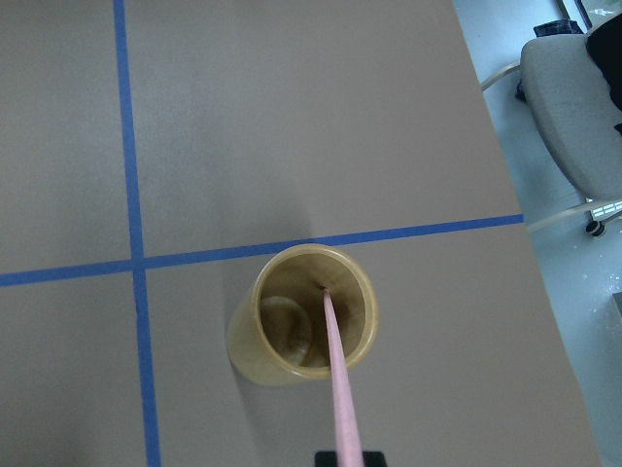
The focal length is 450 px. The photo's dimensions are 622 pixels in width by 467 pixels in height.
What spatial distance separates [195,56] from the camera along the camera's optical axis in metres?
0.451

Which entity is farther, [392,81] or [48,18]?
[392,81]

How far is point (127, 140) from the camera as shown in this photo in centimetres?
40.8

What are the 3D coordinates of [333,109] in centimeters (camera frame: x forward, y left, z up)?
(47.4, -2.3, 12.9)

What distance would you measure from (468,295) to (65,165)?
1.284 ft

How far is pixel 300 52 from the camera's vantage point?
486 millimetres

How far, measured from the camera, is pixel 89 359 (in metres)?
0.346

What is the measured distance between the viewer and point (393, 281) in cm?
42.9

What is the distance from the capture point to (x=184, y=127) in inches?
16.75

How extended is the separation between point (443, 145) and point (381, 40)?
0.143 metres

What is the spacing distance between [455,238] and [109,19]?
408 millimetres

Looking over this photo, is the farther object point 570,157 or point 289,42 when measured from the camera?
point 570,157

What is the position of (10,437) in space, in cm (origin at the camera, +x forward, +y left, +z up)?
(31.9, 21.6, -14.7)

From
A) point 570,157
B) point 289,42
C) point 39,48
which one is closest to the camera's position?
point 39,48

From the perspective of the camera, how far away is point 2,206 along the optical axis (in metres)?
0.364

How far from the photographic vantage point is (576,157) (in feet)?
4.016

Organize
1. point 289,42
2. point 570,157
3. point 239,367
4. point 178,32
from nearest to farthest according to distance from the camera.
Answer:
point 239,367
point 178,32
point 289,42
point 570,157

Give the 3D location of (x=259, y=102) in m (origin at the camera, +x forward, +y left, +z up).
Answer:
(0.454, 0.054, 0.131)

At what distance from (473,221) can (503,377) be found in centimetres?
15.7

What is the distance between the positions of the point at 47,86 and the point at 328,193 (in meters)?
0.274

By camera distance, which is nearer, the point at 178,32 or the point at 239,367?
the point at 239,367

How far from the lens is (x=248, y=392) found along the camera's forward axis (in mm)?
367

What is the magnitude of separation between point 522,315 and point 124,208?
0.394 m
